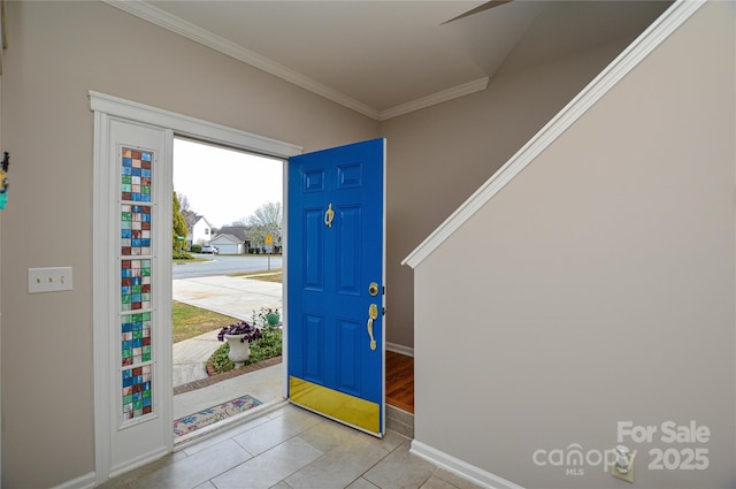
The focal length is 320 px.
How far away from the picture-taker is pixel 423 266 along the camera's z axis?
2012 millimetres

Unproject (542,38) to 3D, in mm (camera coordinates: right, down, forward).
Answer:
(1305, -1541, 2432)

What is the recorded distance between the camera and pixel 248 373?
350 cm

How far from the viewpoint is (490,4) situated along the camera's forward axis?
6.92ft

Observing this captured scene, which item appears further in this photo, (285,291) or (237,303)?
(237,303)

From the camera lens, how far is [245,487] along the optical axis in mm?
1744

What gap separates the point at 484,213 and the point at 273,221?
14.1 feet

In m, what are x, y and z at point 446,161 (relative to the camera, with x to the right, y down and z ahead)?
(0.77, -0.81, 3.16)

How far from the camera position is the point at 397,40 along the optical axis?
7.59 ft

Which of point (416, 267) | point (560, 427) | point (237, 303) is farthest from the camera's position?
point (237, 303)

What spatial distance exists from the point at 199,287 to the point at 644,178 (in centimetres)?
893

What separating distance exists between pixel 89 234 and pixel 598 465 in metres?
2.74

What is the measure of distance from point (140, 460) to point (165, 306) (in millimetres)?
887

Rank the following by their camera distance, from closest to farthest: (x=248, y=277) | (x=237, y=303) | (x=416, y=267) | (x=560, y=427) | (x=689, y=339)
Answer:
(x=689, y=339) < (x=560, y=427) < (x=416, y=267) < (x=237, y=303) < (x=248, y=277)

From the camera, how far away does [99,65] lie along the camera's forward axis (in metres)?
1.76

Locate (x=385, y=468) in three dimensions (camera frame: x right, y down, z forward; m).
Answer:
(0.10, 1.31, 1.90)

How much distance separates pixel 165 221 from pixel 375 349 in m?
1.58

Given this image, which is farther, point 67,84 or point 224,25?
point 224,25

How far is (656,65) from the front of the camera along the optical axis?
129 centimetres

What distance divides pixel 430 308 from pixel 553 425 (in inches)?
32.1

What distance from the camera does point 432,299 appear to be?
6.48ft

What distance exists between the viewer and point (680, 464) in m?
1.27
